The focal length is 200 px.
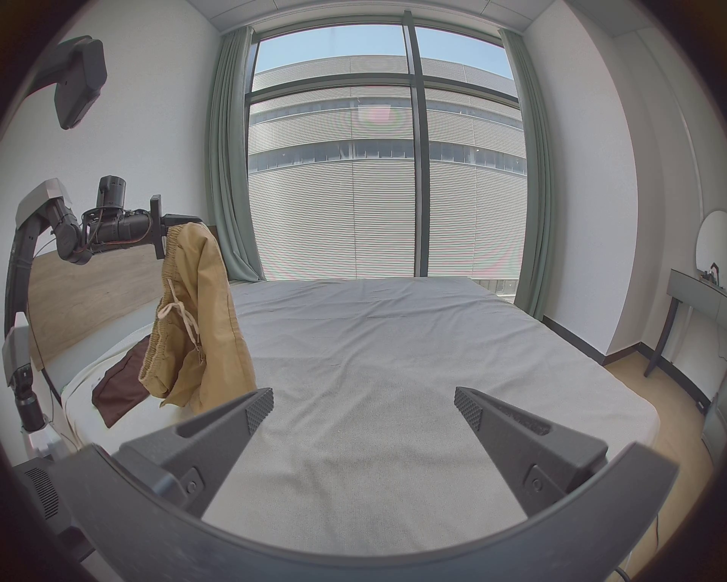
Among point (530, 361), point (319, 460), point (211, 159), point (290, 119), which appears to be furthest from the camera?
point (290, 119)

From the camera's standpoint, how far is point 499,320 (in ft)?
2.395

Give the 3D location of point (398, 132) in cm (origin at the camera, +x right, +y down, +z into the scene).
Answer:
(28.2, -125.1, 127.7)

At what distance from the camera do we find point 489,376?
0.431m

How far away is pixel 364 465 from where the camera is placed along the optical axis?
0.264 metres

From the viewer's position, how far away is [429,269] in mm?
1478

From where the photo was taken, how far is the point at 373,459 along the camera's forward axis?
0.274 metres

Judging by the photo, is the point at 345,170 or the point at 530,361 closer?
the point at 530,361

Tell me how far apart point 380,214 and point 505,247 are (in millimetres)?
1074

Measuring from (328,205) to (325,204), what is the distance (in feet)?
0.092

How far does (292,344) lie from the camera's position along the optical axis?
63.2cm

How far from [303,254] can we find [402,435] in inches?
56.84

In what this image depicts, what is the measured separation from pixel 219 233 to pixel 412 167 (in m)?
1.581

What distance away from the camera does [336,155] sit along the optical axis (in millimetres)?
1320

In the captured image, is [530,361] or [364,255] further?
[364,255]

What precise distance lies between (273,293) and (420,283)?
0.959 meters

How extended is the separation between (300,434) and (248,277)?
139.3cm

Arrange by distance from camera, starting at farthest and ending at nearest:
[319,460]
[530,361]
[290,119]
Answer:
[290,119]
[530,361]
[319,460]

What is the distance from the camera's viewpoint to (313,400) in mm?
409

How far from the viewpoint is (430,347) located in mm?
591

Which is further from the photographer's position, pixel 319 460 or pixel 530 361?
pixel 530 361

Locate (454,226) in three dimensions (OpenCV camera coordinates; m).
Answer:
(0.698, -0.495, 1.377)

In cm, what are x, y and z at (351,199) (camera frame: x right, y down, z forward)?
(-9.2, -70.1, 142.6)
